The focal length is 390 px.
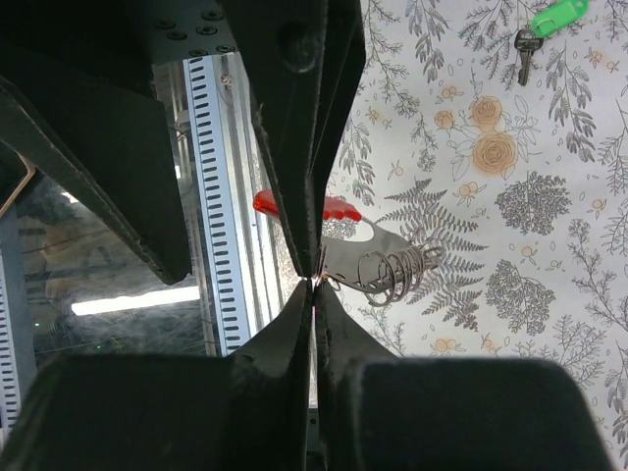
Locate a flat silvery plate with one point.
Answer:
[365,245]

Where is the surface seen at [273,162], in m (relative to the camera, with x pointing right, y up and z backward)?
(-0.011, 0.019, -0.093)

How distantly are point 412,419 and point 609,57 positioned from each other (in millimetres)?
435

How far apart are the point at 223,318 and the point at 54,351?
0.885 feet

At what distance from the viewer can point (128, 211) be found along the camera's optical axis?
115mm

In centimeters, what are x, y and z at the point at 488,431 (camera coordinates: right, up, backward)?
(1.4, -1.5, -3.0)

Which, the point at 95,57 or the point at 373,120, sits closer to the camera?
the point at 95,57

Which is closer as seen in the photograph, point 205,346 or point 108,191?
point 108,191

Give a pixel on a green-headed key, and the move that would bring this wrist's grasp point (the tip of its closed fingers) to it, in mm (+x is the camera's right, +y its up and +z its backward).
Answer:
[552,18], offset (215, 220, -196)

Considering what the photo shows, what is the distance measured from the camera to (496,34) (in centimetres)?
36.3

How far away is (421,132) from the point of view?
15.11 inches

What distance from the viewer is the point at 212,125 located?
44.7 cm

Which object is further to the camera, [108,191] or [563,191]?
[563,191]

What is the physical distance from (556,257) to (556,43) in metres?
0.20

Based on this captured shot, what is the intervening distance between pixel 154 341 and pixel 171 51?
0.43 meters

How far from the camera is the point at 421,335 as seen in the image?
38.9 cm

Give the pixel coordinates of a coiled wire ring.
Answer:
(397, 270)

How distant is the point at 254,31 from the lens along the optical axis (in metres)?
0.07

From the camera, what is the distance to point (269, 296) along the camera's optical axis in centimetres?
43.3

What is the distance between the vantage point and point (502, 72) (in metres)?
0.36
